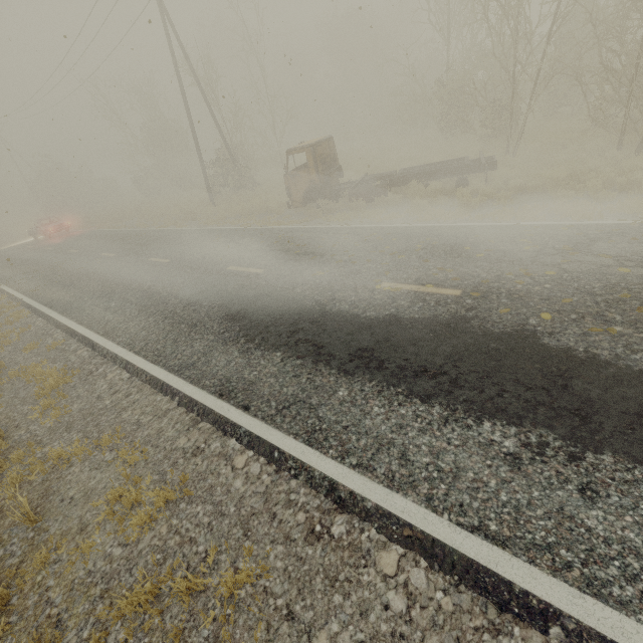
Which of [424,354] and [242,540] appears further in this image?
[424,354]

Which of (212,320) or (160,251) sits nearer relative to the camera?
(212,320)

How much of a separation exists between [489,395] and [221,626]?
3.35 meters

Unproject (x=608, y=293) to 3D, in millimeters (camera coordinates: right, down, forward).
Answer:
(4064, -391, 4555)

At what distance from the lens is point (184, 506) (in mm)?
3631

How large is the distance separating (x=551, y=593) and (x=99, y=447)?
5479 millimetres

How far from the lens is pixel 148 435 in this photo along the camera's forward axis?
186 inches

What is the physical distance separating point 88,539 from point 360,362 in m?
3.79

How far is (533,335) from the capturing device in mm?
4223

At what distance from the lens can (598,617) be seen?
211 cm

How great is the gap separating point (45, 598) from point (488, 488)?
4.39m

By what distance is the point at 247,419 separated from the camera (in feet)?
14.1

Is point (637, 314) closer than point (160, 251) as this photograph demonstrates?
Yes

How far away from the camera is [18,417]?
5.90 meters

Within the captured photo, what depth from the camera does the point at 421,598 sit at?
249 centimetres

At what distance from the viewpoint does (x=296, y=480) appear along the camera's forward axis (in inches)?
139

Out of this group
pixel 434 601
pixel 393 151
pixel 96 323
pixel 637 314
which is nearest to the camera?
pixel 434 601

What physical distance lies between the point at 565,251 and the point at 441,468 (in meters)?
5.04

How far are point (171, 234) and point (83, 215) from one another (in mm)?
25089

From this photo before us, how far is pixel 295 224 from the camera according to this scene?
12672 mm

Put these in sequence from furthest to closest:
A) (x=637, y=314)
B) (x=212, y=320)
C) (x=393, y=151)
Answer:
1. (x=393, y=151)
2. (x=212, y=320)
3. (x=637, y=314)

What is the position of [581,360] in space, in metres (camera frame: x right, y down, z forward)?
(3.00, 0.45, 3.72)

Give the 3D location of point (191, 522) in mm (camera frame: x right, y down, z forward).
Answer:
(-1397, 2164, 3453)
